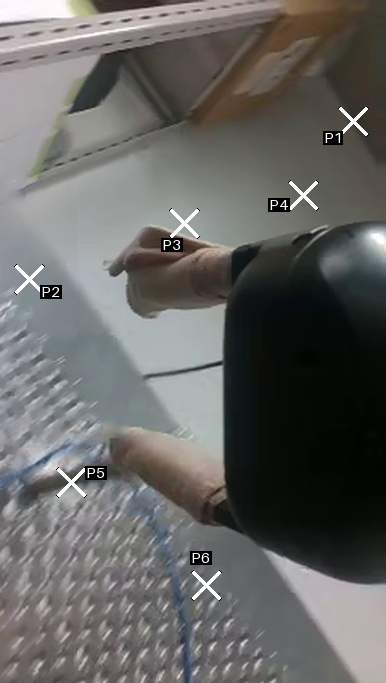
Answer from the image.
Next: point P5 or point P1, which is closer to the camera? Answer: Point P5.
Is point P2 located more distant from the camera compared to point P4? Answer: No.
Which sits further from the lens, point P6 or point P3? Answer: Point P3.
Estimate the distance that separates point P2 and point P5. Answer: Around 16 centimetres.
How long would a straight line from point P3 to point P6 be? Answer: Around 118 centimetres.
